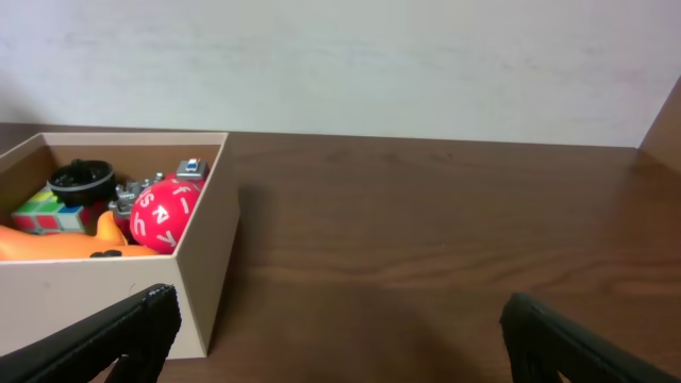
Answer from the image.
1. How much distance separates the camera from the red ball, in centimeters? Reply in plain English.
Relative to the camera, the red ball sits at a depth of 27.2 cm.
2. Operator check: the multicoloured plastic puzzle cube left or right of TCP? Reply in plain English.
Relative to the gripper, the multicoloured plastic puzzle cube is on the left.
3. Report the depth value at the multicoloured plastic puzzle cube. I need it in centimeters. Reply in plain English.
Looking through the camera, the multicoloured plastic puzzle cube is about 30.4 cm away.
